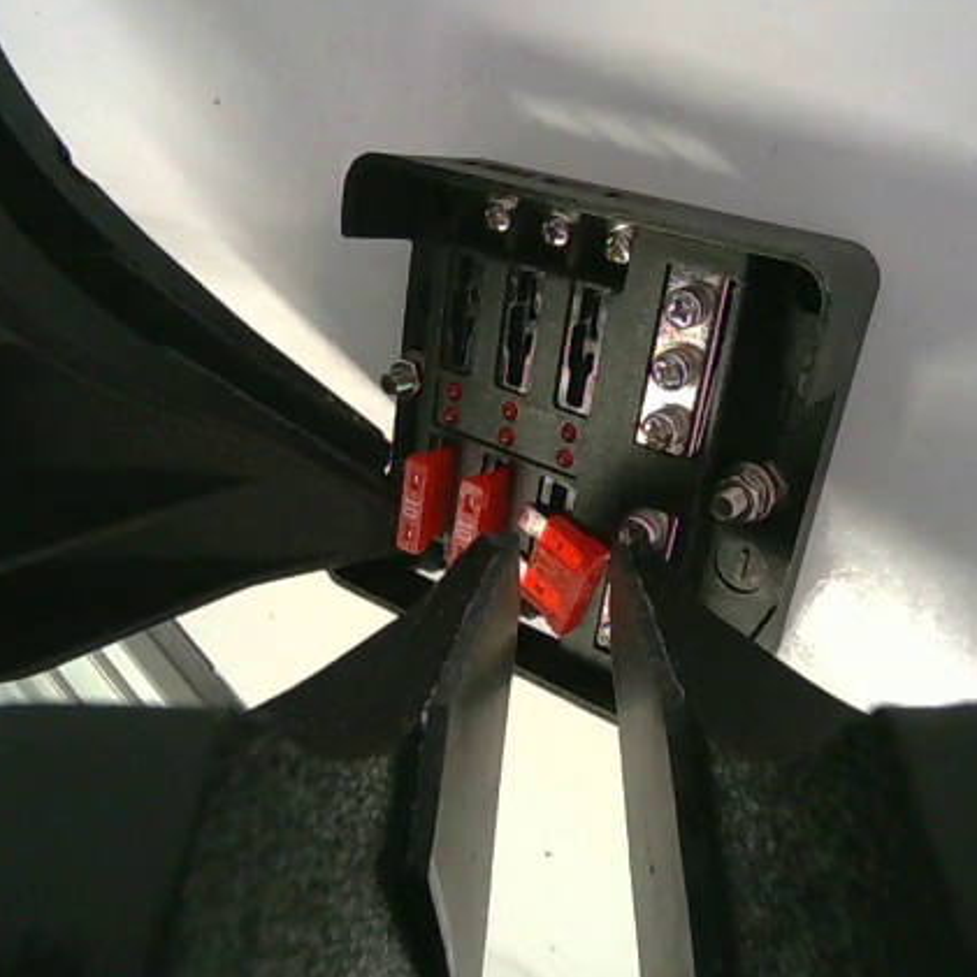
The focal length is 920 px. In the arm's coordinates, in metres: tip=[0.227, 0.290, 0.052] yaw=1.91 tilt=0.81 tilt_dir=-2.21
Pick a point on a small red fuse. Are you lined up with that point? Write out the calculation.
Small red fuse: pixel (483, 509)
Spot straight below the gripper: (565, 543)
Error right in the image ≈ -0.017 m
Error up in the image ≈ 0.003 m
Image right, in the arm's axes = (cos(yaw), sin(yaw)) = (cos(1.91), sin(1.91)) = (-0.333, 0.943)
Image up, in the arm's axes = (-sin(yaw), cos(yaw)) = (-0.943, -0.333)
Move = error right × image right + error up × image up = -0.017 × (-0.333, 0.943) + 0.003 × (-0.943, -0.333) = (0.003, -0.017) m
Target = tip + move = (0.227, 0.290) + (0.003, -0.017) = (0.230, 0.273) m
Distance to move = √(0.003² + (-0.017)²) = 0.017 m
Lined up (within 0.02 m)? 0.017 < 0.02, so yes
